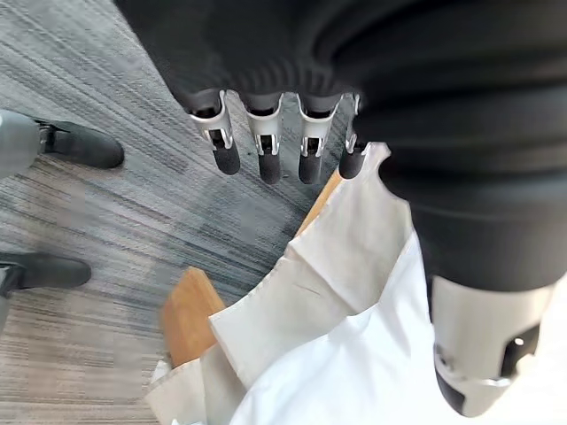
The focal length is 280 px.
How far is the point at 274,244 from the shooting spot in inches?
31.71

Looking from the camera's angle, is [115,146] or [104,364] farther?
[104,364]

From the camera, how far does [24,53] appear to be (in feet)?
1.376

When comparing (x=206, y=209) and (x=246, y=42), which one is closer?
(x=246, y=42)

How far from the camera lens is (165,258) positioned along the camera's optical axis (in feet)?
2.145

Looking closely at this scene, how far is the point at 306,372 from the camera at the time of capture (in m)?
0.275

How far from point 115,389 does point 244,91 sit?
0.883 m

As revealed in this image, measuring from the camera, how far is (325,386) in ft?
0.808

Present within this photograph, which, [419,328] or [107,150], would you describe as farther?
[107,150]

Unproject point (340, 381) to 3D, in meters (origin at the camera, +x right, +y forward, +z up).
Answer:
(0.043, 0.239, -0.131)

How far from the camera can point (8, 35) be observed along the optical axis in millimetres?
403

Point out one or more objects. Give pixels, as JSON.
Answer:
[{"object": "hanging white sheet", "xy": [327, 291]}]

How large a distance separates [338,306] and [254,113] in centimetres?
28.6

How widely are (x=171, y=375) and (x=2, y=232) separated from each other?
0.391 m

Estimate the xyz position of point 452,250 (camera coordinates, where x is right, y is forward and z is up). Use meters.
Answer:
(0.039, 0.068, -0.005)

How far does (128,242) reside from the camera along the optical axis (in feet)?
1.971

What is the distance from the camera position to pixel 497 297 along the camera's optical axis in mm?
65

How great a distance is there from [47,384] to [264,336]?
591 mm
